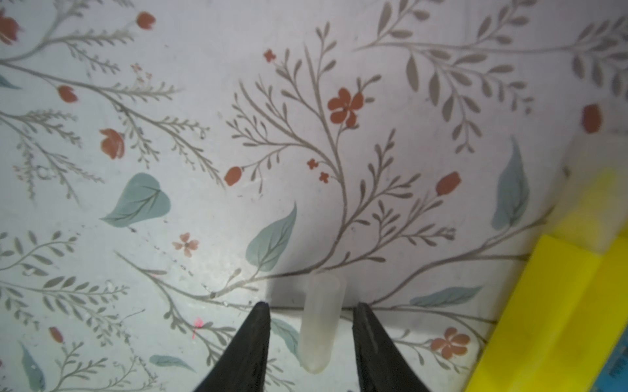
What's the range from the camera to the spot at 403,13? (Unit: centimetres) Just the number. 7.5
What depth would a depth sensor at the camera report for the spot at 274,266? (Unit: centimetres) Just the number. 9.8
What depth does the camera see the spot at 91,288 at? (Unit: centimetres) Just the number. 10.9
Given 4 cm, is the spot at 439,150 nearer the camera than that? No
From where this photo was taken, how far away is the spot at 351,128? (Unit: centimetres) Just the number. 8.4
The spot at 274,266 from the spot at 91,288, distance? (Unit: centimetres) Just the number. 9.4
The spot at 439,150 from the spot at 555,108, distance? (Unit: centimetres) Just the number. 4.1
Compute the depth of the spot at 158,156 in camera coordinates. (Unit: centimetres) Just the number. 9.2
